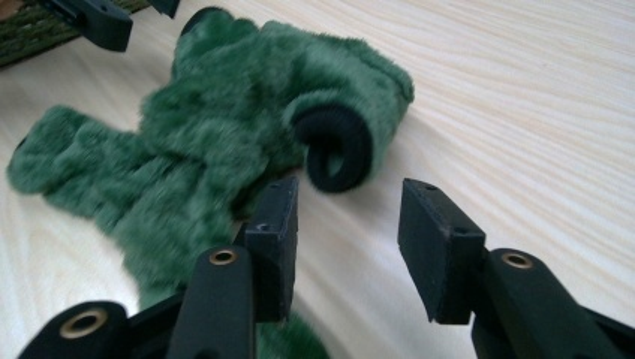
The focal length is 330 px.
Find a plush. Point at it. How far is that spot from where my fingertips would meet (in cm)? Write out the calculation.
Where the fingertips would meet: pixel (342, 198), depth ≈ 11.2 cm
Plush: pixel (283, 97), depth ≈ 17.2 cm
Ahead = object depth - fingertip depth = 17.2 - 11.2 = 6.0 cm
Right of the fingertips ≈ -2.6 cm
Down from the fingertips ≈ -5.0 cm
Straight-line distance = sqrt(ahead^2 + right^2 + down^2) = sqrt(6.0^2 + (-2.6)^2 + (-5.0)^2) = 8.2 cm
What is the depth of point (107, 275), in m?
0.169
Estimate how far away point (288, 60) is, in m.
0.169
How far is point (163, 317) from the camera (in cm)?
6.4
